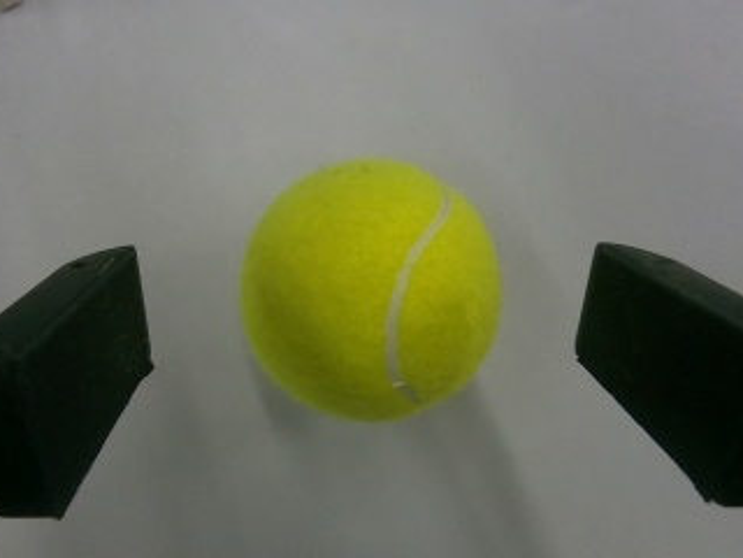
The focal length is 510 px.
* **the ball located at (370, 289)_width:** 60 mm
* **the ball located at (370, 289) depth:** 102 mm
